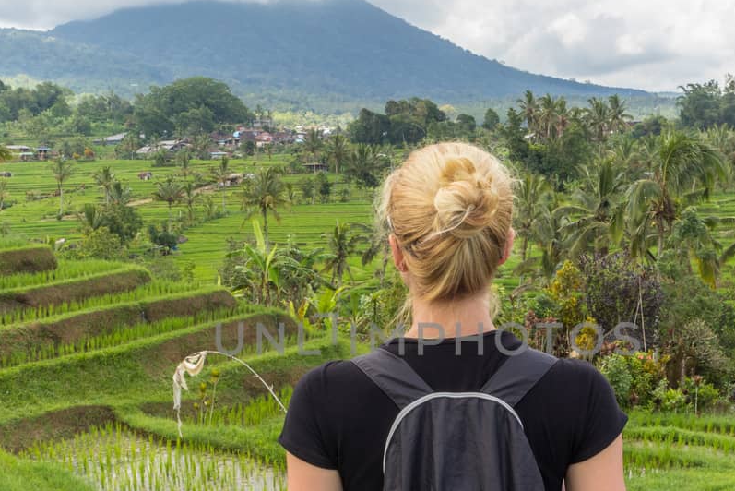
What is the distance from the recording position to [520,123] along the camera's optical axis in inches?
1598

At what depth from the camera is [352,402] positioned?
1325 mm

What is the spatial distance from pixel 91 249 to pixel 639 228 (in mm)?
16664

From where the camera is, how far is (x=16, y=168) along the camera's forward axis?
2170 inches

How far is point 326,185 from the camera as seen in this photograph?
44328mm

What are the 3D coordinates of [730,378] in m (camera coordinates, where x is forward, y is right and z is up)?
(15.27, 6.30, -2.30)

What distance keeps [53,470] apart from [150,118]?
68.3 m

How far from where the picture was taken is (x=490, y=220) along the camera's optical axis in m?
1.31

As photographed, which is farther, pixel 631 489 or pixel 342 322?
pixel 342 322

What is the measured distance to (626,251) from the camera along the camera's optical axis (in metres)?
19.9

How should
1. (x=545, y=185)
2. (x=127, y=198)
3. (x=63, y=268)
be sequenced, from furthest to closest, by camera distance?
(x=127, y=198) > (x=545, y=185) > (x=63, y=268)

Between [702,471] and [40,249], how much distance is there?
9.98 meters

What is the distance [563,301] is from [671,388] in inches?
90.8

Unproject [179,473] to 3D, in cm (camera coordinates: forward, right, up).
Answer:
(819, -170, -206)

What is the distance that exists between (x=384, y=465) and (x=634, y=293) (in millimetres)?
14048

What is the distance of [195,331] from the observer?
12.0 m

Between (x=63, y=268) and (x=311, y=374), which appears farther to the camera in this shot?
(x=63, y=268)

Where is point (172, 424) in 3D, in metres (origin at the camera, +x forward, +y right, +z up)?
(9.71, -2.07, -1.91)

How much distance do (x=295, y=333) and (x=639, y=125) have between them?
44608mm

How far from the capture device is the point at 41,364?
33.6 feet

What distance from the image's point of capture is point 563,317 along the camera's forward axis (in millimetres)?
13873

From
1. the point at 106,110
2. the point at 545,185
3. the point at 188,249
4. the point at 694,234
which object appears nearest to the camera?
the point at 694,234

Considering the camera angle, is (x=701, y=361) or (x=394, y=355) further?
(x=701, y=361)
